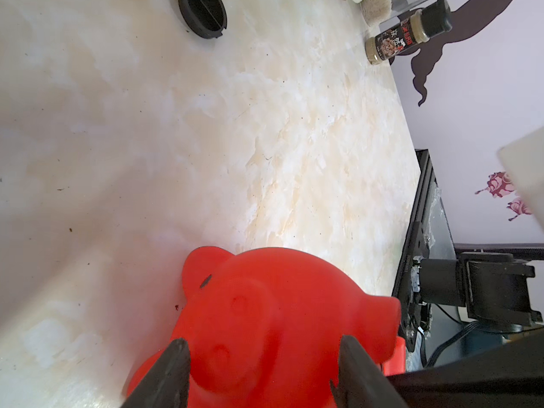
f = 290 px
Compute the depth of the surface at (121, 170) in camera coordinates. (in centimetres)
14.4 cm
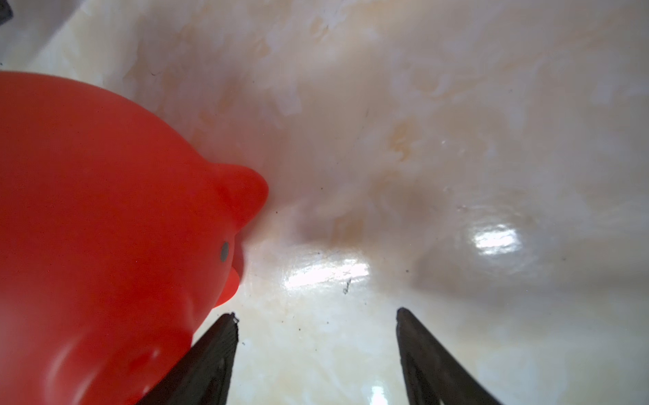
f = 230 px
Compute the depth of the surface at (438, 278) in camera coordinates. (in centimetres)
10.9 cm
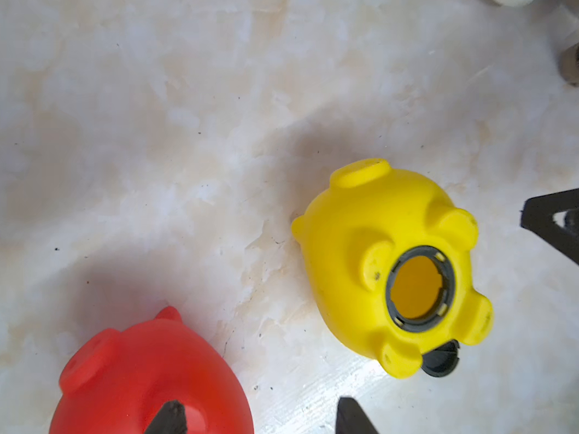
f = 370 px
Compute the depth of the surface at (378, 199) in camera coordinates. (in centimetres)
21.5 cm
